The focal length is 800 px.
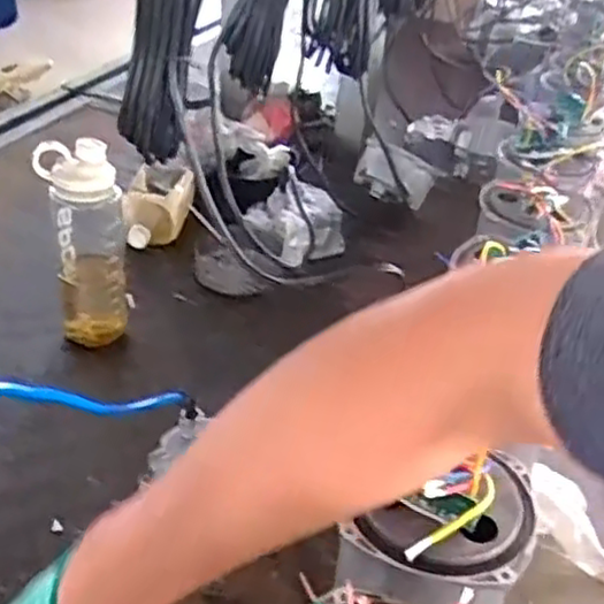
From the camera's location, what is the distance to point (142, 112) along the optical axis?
0.759 m

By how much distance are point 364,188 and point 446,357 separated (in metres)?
1.074

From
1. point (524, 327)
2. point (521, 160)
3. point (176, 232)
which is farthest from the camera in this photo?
point (176, 232)

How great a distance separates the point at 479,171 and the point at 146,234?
24.87 inches

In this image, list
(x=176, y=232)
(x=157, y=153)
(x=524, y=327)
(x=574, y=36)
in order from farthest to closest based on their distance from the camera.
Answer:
1. (x=574, y=36)
2. (x=176, y=232)
3. (x=157, y=153)
4. (x=524, y=327)

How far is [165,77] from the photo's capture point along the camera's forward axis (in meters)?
0.734

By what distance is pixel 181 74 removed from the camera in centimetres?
73.9

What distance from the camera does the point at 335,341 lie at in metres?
0.368

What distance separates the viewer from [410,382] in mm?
361

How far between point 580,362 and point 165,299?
0.898 meters

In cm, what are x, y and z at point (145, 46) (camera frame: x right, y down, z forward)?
(-13.7, -22.4, 71.8)

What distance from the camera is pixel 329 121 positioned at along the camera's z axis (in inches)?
65.31

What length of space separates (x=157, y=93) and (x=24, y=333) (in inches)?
19.23

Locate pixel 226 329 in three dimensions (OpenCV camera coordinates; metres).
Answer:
(-0.109, 0.040, 1.143)

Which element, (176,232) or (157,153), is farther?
(176,232)

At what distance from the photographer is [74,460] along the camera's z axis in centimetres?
85.3

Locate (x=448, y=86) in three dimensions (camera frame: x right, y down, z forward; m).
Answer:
(0.321, -0.470, 1.770)

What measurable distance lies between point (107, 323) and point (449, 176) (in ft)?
2.462

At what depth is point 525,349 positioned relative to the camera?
0.343 m

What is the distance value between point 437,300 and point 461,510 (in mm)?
191

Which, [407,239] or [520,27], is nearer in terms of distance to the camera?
[407,239]

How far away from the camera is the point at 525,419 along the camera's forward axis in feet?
1.161

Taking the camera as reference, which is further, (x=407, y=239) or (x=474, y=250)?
(x=407, y=239)
